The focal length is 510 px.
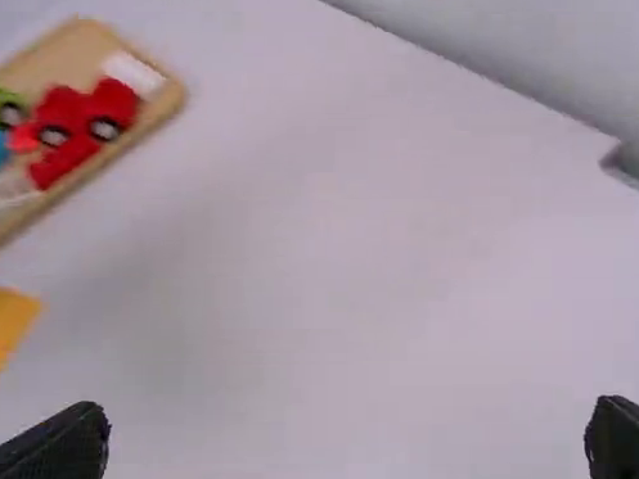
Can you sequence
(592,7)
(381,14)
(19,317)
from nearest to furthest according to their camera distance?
1. (19,317)
2. (592,7)
3. (381,14)

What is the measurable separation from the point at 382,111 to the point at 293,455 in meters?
0.281

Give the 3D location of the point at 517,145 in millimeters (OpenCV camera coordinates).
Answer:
(149, -70, 371)

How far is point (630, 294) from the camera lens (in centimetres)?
28.8

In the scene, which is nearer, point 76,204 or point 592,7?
point 592,7

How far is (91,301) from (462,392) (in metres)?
0.280

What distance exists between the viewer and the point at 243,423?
307 millimetres

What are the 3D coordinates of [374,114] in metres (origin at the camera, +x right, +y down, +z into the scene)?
(0.047, -0.106, 0.428)

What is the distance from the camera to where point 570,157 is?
1.160 ft

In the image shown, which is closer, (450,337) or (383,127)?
(450,337)

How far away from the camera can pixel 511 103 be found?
397 millimetres

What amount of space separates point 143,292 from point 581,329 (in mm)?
302

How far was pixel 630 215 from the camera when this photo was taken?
31.6 centimetres

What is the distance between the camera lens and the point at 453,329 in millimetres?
305

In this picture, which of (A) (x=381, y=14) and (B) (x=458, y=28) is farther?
(A) (x=381, y=14)

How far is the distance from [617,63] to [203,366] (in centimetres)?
35.1

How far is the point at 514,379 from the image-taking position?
0.914 feet

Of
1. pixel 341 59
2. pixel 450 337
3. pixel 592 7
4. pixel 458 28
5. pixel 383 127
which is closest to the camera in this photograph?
pixel 450 337

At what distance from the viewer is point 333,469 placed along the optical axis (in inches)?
10.95

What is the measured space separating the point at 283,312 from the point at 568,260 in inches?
7.41

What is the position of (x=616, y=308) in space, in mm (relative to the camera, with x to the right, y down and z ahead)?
(175, 41, 285)

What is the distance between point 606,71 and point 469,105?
0.332 feet

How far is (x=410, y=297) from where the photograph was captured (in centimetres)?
32.5
